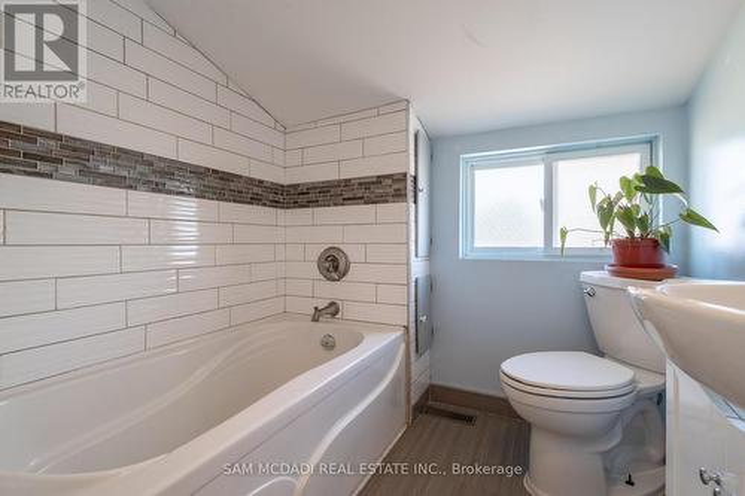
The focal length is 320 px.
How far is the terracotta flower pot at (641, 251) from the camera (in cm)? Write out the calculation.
Endpoints: (612, 252), (664, 254)
Actual size ≈ 20.7 cm
Size in the image = √((664 − 612)² + (254 − 252)²) = 52 px
Depth = focal length × actual size ÷ size in the image = 320 × 20.7 ÷ 52 = 127.4 cm
